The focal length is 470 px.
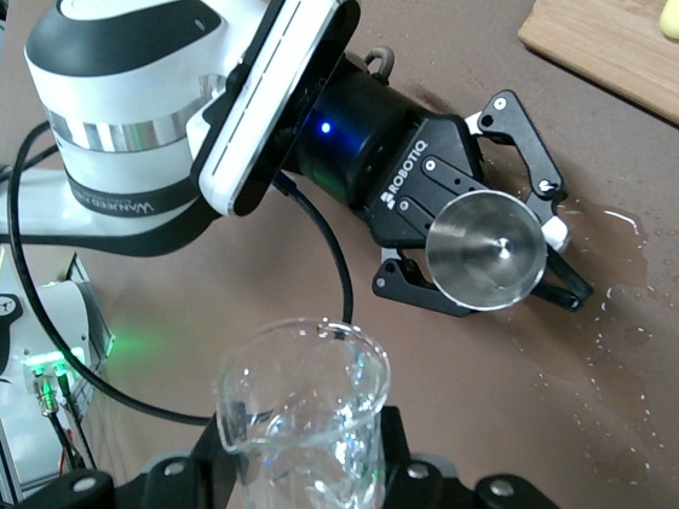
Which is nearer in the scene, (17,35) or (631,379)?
(631,379)

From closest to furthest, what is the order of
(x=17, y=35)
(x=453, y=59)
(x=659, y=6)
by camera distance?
(x=659, y=6) → (x=453, y=59) → (x=17, y=35)

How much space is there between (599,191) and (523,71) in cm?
9.5

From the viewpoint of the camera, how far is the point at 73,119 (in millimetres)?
278

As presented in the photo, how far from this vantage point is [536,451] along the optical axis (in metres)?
0.310

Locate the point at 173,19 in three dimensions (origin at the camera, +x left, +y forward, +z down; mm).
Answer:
(98, 278, -139)

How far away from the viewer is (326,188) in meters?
0.278

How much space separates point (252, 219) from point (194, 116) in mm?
224

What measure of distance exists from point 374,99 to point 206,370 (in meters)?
0.416

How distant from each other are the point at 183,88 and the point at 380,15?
191 mm

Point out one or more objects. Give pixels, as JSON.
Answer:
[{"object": "clear glass cup", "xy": [304, 433]}]

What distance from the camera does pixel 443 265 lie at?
0.685ft

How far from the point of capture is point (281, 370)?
173mm

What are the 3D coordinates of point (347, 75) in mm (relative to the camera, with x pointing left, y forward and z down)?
(-5, 262, -100)

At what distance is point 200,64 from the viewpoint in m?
0.286

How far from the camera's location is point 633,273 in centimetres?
27.3

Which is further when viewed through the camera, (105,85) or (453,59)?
(453,59)

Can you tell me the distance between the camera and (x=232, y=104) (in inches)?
9.20
